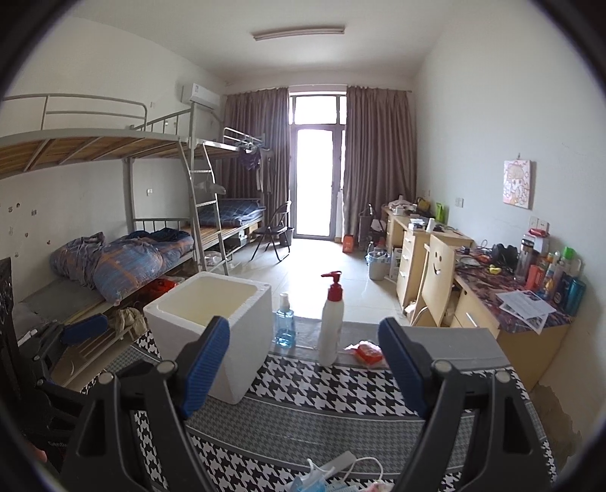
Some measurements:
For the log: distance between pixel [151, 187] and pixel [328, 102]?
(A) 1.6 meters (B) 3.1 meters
B
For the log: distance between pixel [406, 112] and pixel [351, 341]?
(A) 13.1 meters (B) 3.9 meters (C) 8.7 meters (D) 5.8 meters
B
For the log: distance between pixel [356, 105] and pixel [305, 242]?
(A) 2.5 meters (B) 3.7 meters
A
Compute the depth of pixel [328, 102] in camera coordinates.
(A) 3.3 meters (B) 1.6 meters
A
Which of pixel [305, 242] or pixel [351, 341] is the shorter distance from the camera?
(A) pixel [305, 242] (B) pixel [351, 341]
B
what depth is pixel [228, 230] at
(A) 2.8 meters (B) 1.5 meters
A
